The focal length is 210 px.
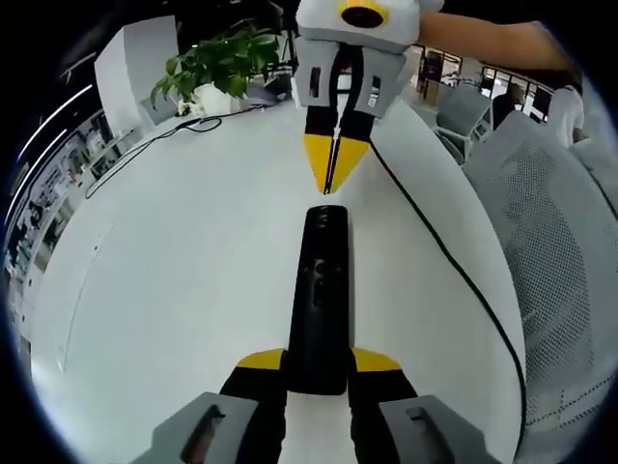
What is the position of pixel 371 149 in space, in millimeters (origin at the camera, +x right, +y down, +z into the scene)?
(79, -150, 281)

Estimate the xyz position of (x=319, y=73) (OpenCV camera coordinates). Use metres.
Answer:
(0.000, -0.124, 0.107)

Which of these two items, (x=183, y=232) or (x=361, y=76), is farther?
(x=183, y=232)

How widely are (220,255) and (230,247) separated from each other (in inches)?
0.48

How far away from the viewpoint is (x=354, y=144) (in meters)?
0.135

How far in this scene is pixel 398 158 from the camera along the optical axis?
0.876ft

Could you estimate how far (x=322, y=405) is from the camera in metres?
0.105

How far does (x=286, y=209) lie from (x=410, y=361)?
0.180 metres

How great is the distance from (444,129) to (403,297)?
1442 mm

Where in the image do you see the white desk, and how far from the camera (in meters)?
(174, 262), 0.174 meters

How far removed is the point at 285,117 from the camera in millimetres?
395

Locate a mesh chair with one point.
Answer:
[555,232]

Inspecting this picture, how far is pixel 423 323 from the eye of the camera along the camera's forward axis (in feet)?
0.442

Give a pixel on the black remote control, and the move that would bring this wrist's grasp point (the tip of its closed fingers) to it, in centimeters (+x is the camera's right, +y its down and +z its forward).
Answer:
(321, 289), offset (0.4, -2.1, 1.7)

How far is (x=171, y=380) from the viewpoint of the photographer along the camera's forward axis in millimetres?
107

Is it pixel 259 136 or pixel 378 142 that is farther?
pixel 259 136

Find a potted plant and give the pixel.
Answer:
(217,63)

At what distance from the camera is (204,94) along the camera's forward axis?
405 millimetres

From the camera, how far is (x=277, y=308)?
14.8cm

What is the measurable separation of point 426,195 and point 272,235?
0.182 metres

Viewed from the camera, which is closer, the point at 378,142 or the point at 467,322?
the point at 467,322

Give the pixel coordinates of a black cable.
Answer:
(454, 262)
